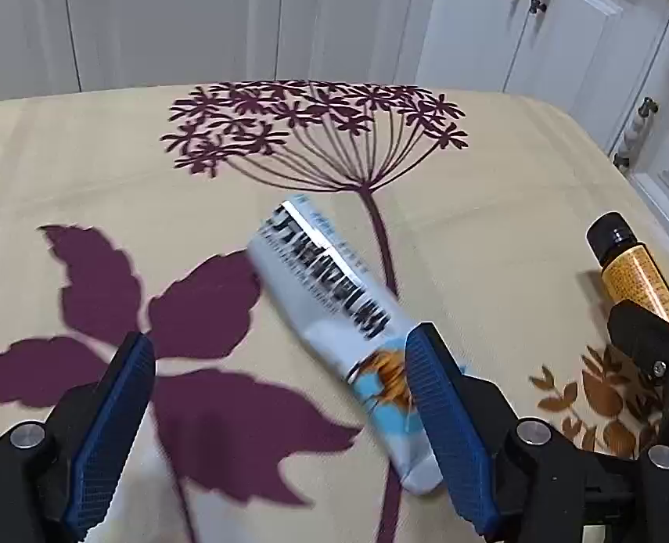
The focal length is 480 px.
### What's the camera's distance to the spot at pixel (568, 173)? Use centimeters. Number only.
25.0

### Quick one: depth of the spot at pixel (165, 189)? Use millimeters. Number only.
199

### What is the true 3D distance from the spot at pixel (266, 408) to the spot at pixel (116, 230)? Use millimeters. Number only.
96

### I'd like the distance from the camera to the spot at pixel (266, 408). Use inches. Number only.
5.7

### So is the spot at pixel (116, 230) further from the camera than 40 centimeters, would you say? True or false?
false

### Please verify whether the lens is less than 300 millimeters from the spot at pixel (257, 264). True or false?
true

